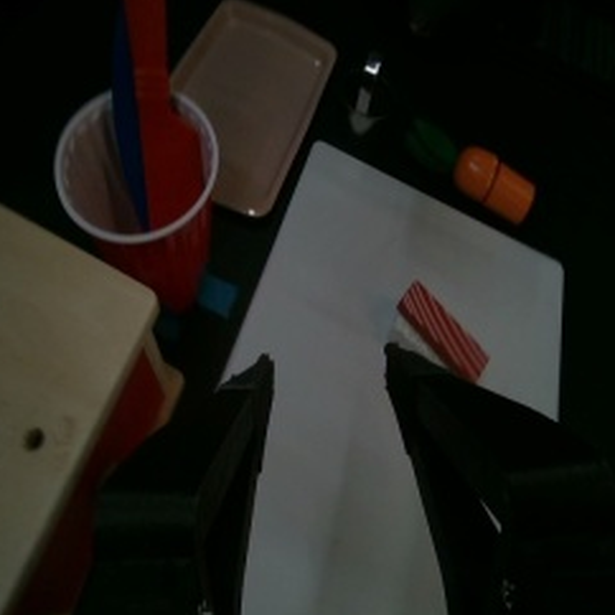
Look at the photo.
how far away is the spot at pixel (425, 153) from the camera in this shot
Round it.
About 0.41 m
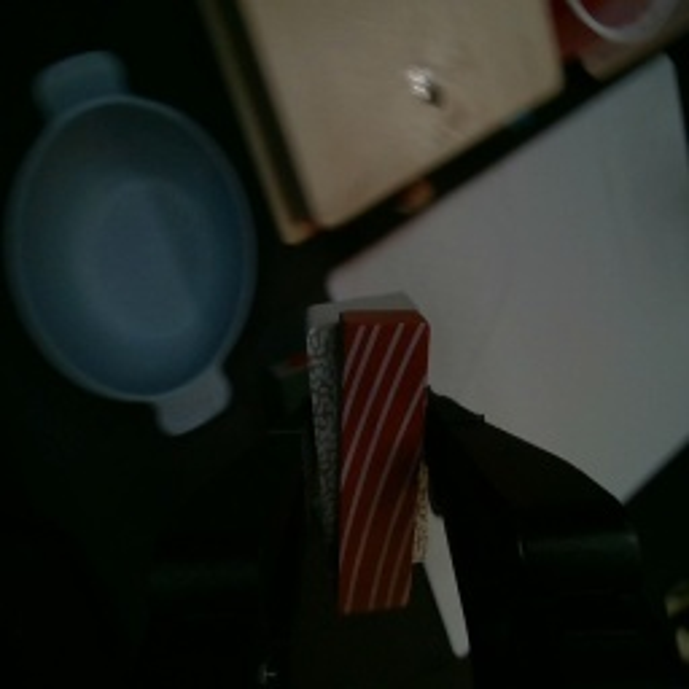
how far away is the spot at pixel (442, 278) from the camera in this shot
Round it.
About 0.32 m
